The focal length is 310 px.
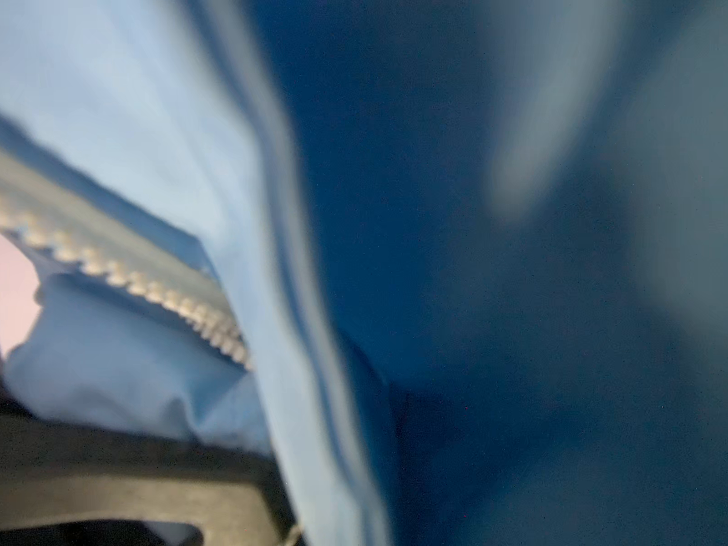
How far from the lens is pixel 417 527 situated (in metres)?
0.059

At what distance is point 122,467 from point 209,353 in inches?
0.89

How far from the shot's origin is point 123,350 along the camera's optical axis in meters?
0.068

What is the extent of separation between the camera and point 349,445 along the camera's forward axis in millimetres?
68

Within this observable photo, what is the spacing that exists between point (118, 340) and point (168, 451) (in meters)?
0.025

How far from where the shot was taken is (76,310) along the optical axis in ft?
0.224

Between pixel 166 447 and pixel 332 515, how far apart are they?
35mm

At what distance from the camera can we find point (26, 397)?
0.067m

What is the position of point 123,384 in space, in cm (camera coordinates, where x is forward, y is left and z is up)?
(6.7, 5.0, -2.2)

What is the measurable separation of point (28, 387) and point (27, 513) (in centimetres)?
2.3

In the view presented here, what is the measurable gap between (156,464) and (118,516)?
1.2cm

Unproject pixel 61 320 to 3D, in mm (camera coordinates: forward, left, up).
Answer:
(68, 64, -9)

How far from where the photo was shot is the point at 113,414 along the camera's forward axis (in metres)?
0.066

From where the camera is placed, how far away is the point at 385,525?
6.2cm

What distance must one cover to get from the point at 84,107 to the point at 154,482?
63 mm

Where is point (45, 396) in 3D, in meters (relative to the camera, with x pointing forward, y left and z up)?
(0.067, 0.066, -0.024)

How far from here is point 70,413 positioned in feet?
0.218

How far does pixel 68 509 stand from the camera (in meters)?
0.059
